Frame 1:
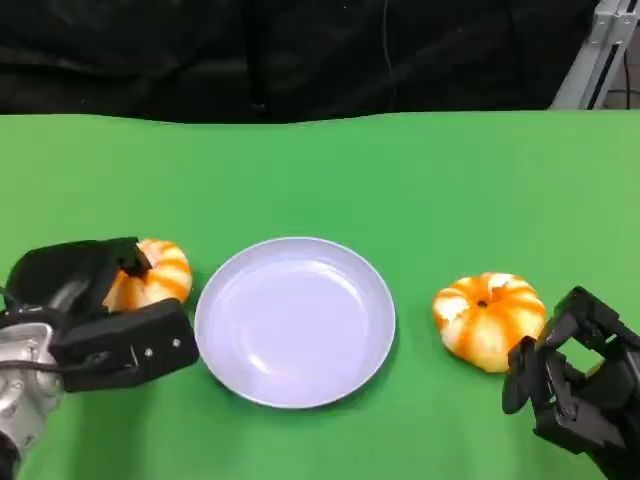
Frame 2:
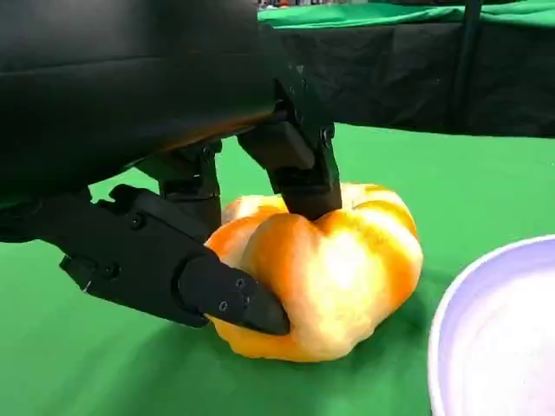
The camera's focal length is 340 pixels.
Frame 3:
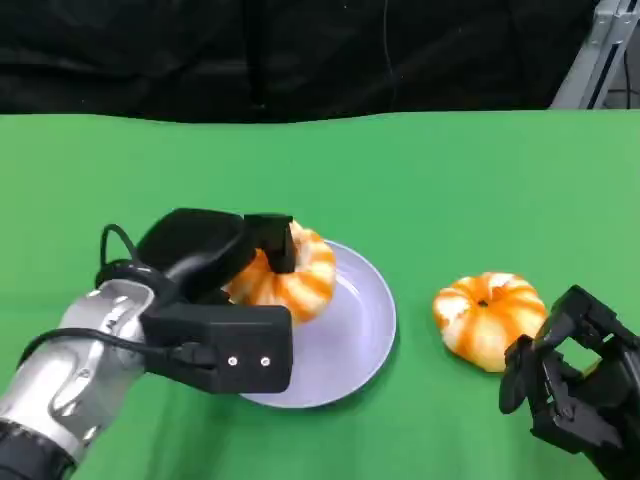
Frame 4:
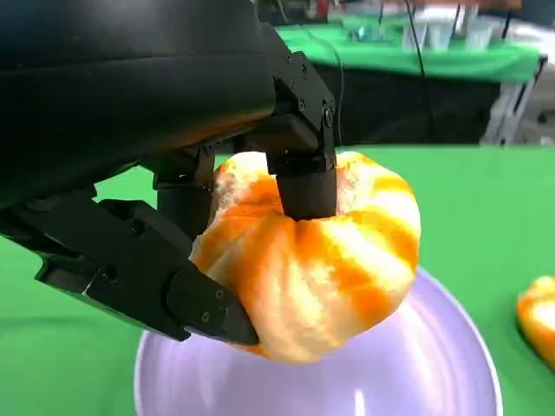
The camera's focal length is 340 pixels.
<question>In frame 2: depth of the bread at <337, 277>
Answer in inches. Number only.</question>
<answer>4.8</answer>
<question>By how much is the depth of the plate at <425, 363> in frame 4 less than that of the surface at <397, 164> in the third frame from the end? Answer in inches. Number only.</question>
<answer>4.1</answer>
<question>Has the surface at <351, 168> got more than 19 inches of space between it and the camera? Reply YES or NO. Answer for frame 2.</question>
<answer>NO</answer>
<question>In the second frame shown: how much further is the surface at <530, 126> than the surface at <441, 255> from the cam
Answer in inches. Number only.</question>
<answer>14.7</answer>
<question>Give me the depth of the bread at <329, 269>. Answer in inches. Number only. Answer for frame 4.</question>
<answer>4.8</answer>
